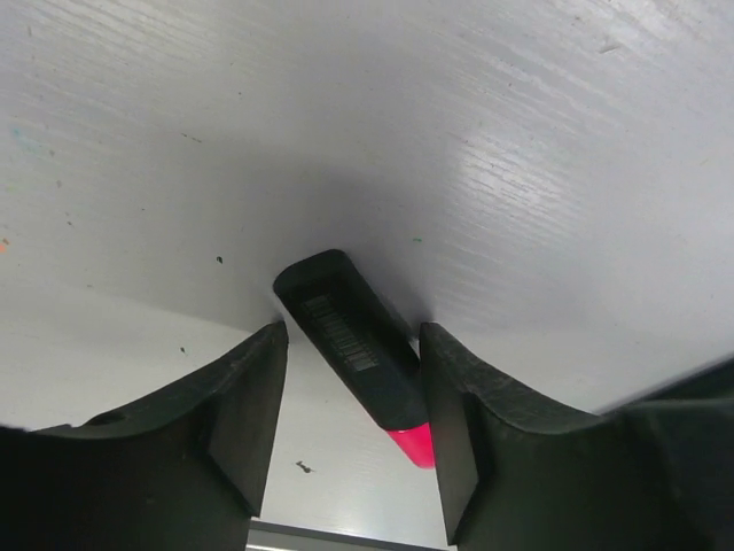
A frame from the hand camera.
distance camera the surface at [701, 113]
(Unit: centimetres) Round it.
That's 10 centimetres.
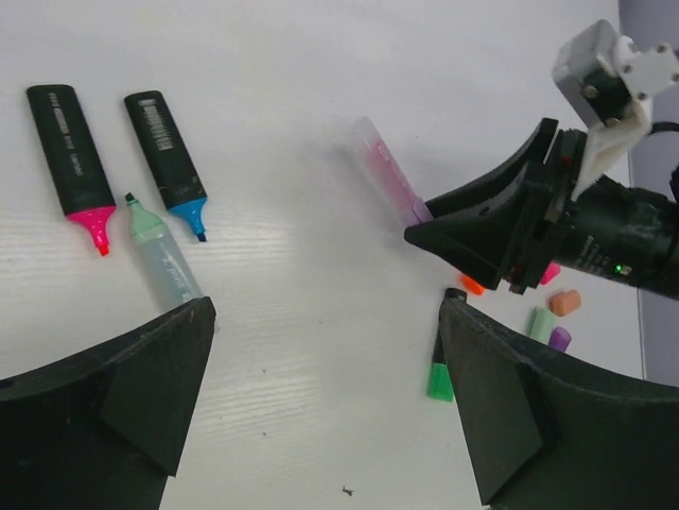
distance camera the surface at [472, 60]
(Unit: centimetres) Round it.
That's 44 centimetres.
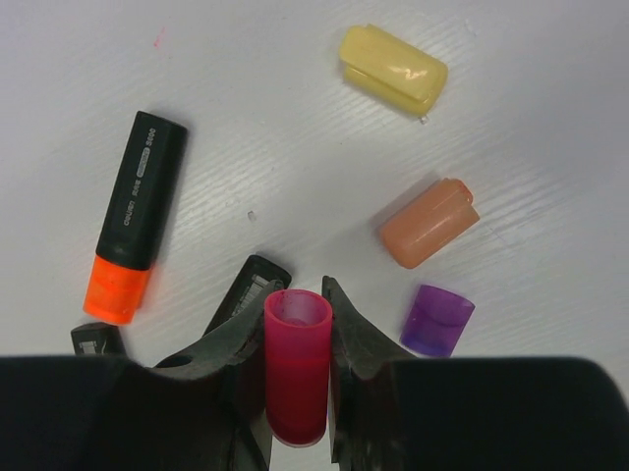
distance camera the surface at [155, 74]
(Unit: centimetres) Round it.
That's 18 centimetres.
